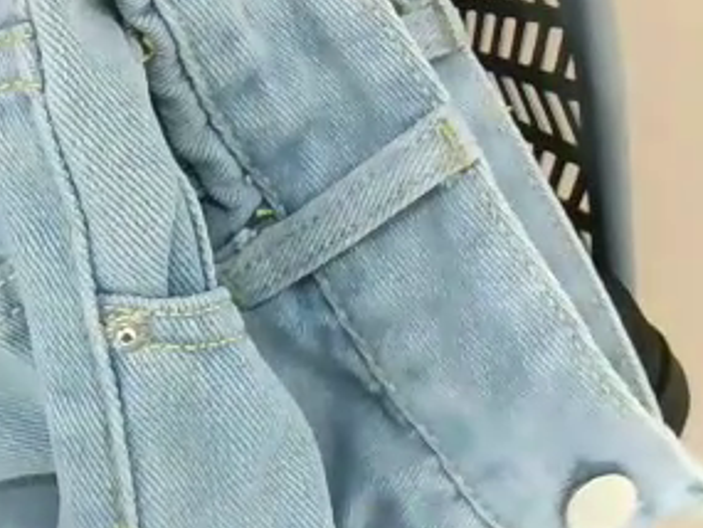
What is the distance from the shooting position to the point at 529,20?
22.8 centimetres

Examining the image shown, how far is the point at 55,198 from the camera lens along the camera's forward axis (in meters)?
0.123

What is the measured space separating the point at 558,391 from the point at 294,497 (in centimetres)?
6.2

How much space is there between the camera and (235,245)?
0.156 metres

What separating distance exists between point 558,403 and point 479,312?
2.5cm

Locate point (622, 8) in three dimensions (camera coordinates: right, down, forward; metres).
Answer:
(0.109, -0.101, 0.336)

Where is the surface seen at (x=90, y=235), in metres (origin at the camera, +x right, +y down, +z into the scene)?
(-0.037, -0.004, 0.124)

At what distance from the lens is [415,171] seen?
6.18 inches

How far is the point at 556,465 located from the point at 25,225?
11.3 cm

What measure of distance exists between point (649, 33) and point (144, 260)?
0.280 meters

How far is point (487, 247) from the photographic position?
6.33 inches

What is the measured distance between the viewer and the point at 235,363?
13.0 cm

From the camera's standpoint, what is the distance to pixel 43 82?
0.407 feet

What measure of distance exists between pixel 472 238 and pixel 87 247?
70 mm

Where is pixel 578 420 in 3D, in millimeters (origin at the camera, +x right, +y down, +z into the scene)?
(45, 30, 172)

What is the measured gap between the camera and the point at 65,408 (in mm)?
122

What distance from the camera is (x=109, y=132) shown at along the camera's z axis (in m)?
0.127
